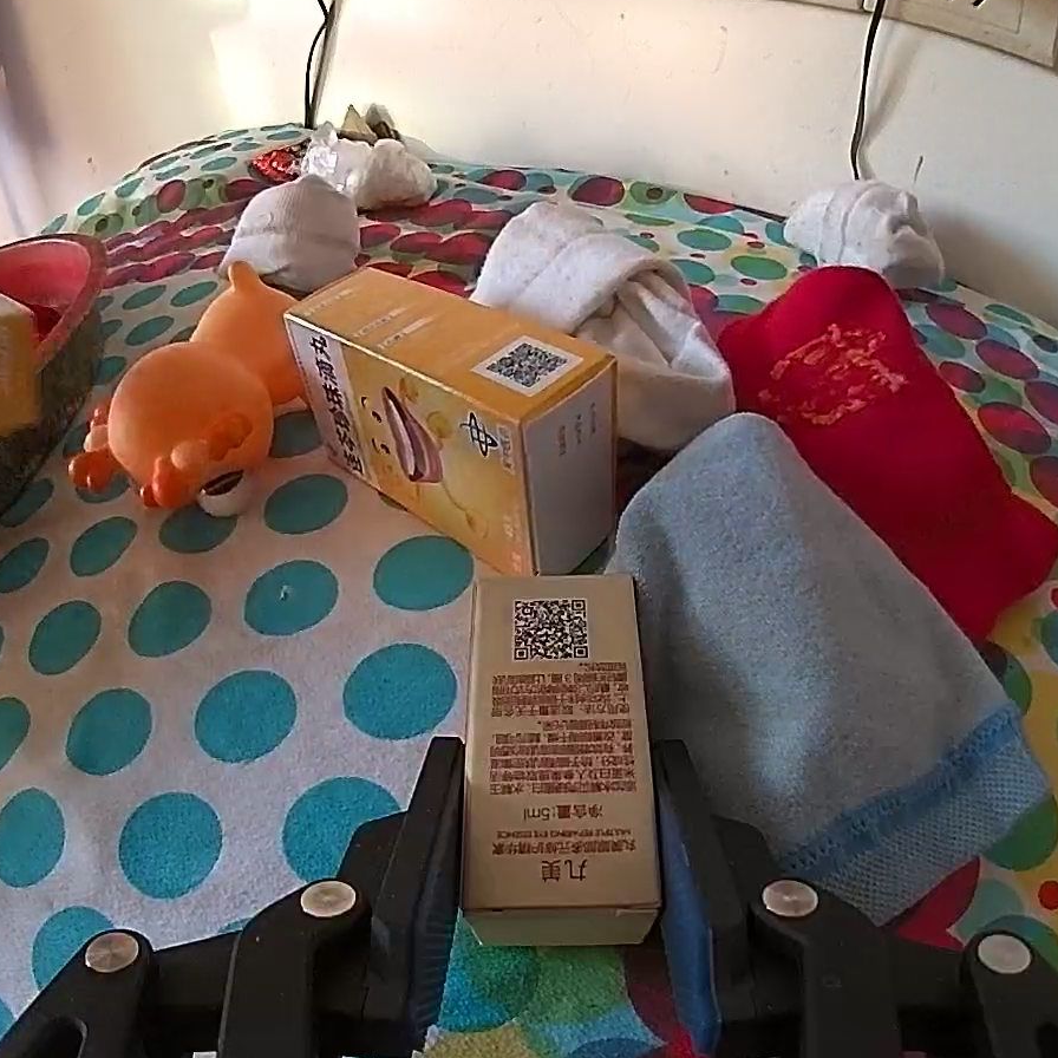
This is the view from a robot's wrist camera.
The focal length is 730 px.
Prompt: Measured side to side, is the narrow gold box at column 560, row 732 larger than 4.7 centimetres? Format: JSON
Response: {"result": false}

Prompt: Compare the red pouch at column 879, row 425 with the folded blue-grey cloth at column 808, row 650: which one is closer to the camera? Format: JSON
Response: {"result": "folded blue-grey cloth"}

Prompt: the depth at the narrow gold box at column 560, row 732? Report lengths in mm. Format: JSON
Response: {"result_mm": 110}

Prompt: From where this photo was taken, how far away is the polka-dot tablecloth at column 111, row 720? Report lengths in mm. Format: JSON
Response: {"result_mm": 148}

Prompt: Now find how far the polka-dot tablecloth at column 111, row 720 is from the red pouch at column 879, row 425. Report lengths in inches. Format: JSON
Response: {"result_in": 7.5}

